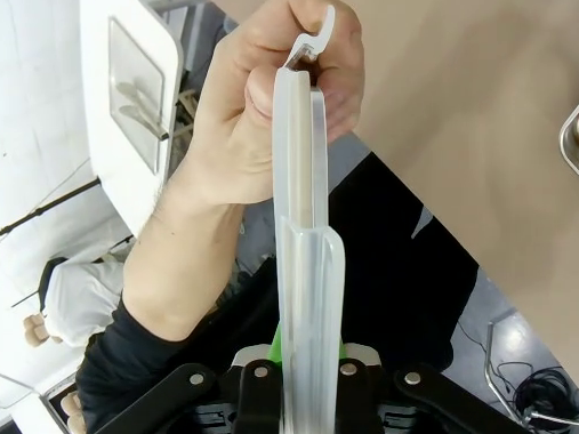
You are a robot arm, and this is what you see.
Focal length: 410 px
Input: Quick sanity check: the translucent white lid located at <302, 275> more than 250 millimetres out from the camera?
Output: no
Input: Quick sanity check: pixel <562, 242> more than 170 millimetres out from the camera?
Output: yes
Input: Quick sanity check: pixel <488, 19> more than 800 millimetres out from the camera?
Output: no
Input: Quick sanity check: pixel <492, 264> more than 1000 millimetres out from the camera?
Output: no
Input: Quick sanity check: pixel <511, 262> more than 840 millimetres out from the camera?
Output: no
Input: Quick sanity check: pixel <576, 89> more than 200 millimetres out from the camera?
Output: yes
